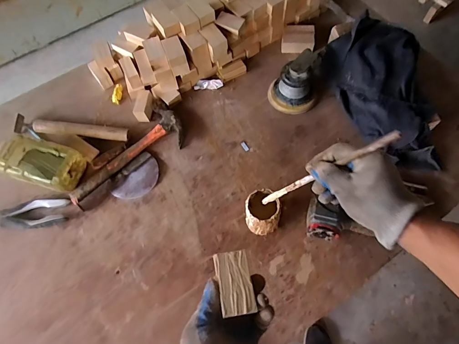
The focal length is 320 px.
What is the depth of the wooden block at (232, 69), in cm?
81.1
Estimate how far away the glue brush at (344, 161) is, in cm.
44.1
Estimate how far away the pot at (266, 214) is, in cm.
61.7
